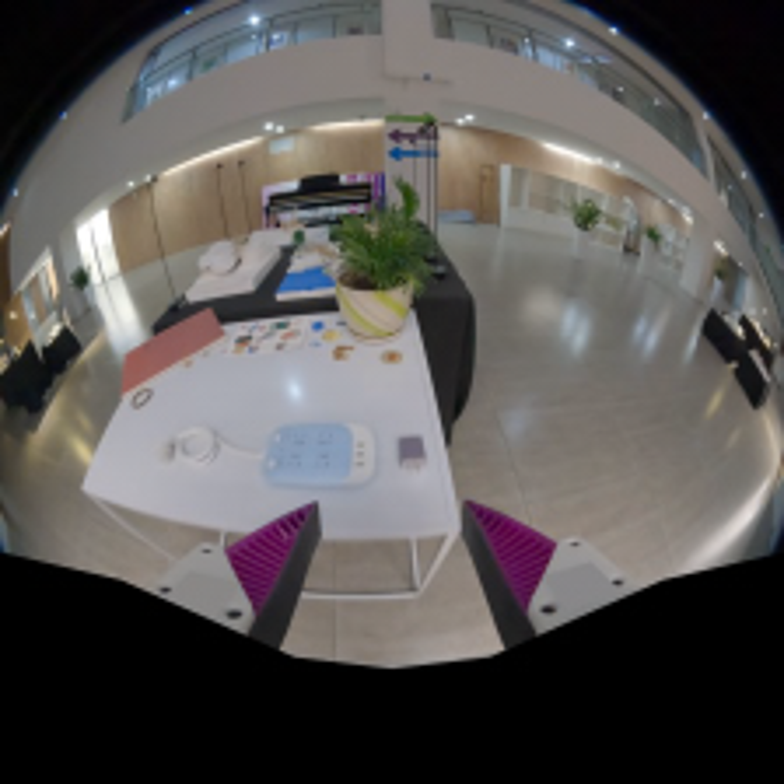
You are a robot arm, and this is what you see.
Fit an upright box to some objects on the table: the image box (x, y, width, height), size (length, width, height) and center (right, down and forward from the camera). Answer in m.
- blue power strip: [262, 424, 112, 62]; [0.172, 0.109, 0.036]; [-0.116, 0.104, 0.474] m

